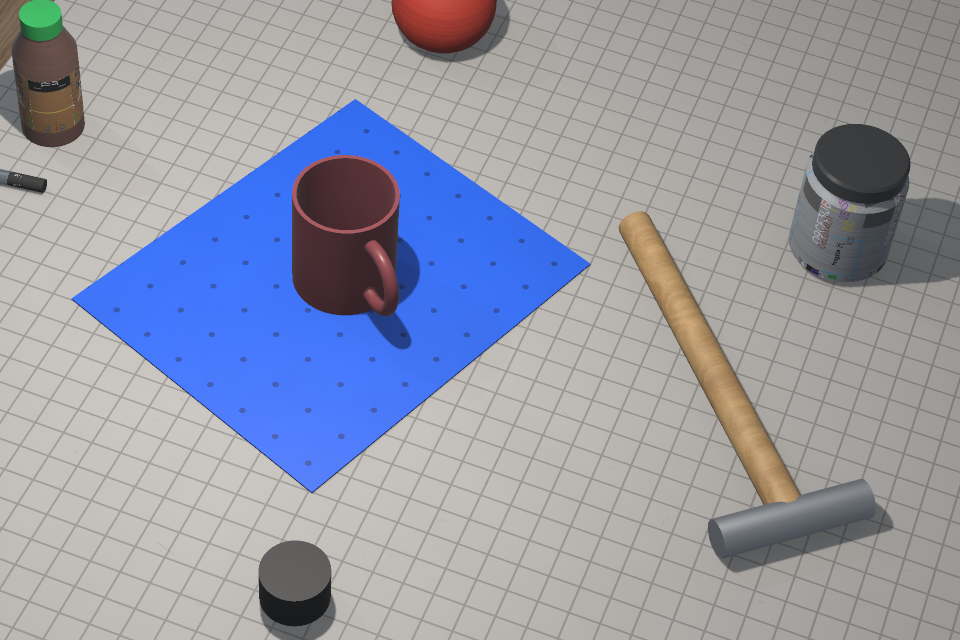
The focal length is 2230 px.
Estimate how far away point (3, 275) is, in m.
1.585
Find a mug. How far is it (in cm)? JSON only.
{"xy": [346, 256], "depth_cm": 153.1}
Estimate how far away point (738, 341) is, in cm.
158.8
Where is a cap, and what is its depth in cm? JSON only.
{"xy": [294, 583], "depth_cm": 139.9}
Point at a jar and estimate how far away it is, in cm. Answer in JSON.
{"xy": [850, 203], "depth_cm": 156.7}
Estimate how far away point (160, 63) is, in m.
1.733
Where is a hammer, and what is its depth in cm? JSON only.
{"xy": [738, 419], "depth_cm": 151.2}
